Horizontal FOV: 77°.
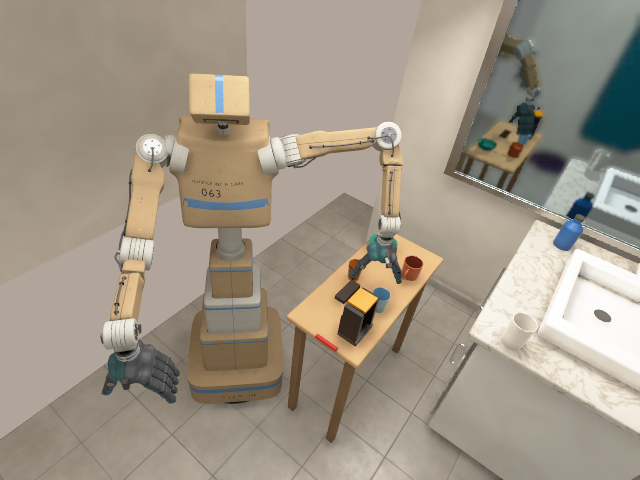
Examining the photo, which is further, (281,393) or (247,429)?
(281,393)

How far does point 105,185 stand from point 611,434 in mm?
3164

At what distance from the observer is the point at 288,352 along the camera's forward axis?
245.8cm

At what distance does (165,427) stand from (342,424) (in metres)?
0.914

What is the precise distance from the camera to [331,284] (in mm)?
1819

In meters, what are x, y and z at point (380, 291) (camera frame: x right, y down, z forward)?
(0.259, 0.221, 1.731)

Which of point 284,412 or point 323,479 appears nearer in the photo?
point 323,479

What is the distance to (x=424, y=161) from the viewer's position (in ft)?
8.427

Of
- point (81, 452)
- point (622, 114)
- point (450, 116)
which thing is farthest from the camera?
point (450, 116)

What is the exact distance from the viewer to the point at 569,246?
203.9 centimetres

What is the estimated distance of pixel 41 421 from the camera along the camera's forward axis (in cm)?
202.3

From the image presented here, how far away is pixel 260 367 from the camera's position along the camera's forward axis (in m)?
2.142

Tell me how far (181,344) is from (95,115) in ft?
5.135

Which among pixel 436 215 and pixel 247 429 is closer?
pixel 247 429

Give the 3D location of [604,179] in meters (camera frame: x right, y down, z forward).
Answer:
(1.373, -0.292, 1.950)

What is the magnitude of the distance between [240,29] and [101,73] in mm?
1192

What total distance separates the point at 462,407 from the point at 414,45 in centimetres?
192.0

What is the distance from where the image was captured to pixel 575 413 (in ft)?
5.073

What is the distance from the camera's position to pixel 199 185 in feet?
4.689

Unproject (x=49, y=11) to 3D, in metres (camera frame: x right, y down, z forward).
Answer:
(-1.438, -1.214, 2.147)

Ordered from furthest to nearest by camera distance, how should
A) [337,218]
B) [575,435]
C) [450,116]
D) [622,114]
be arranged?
[337,218]
[450,116]
[622,114]
[575,435]

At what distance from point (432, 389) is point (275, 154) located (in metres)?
1.720

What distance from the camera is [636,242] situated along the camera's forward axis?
1.998 m
